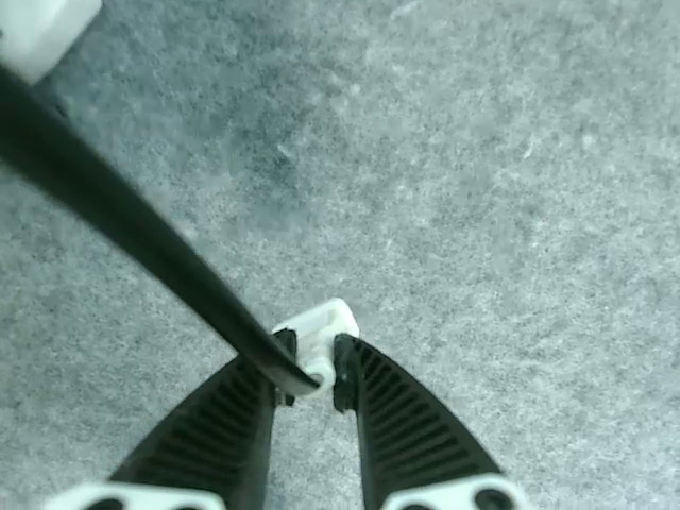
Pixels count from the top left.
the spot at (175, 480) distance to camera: 79 mm
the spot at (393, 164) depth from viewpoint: 182 mm
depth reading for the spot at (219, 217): 184 mm
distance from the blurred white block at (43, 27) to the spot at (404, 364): 183 mm
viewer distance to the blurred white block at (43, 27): 167 mm
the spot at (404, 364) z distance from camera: 198 mm
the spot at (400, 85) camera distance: 177 mm
